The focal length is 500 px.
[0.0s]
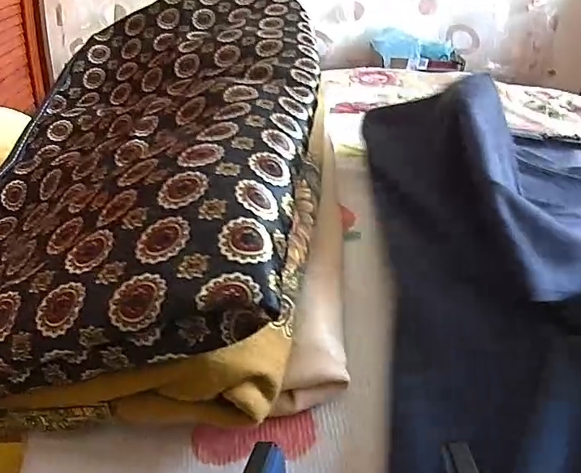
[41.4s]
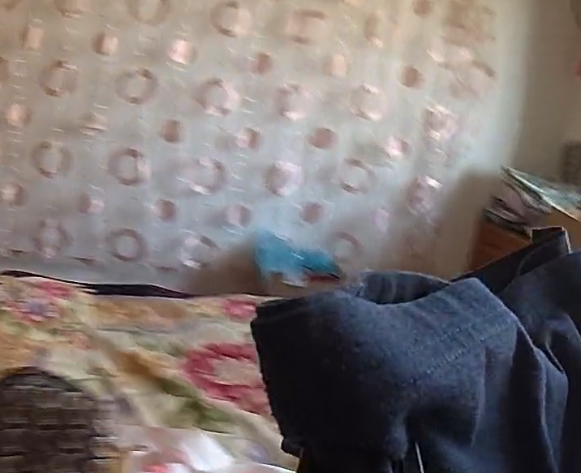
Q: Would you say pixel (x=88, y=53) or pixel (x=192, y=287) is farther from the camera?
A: pixel (x=192, y=287)
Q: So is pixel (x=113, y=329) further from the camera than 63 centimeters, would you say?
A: yes
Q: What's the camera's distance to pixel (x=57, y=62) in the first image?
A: 184.0 centimeters
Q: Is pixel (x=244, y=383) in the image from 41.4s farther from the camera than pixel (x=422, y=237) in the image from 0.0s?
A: yes
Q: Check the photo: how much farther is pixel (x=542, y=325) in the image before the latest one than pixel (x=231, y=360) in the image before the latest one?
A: 3.8 centimeters
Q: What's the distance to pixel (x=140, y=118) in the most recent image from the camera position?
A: 184.4 centimeters
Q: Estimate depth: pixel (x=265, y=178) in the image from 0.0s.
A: 15.4 centimeters
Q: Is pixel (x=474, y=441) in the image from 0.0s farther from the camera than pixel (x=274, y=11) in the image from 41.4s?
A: no
